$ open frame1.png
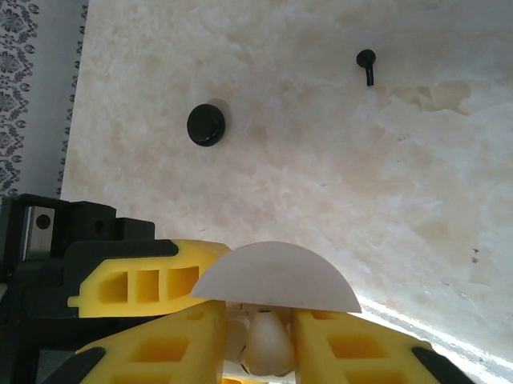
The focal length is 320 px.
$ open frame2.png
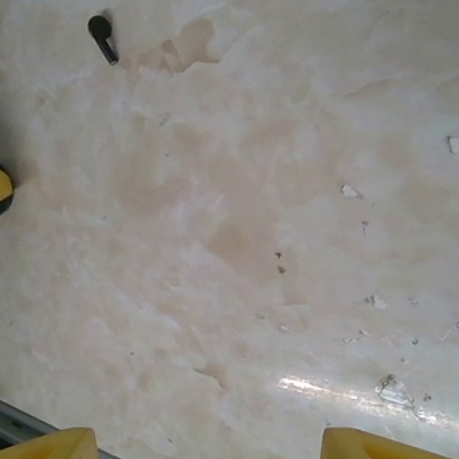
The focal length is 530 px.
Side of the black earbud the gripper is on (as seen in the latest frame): right
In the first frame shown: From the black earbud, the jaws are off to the left as seen in the photo.
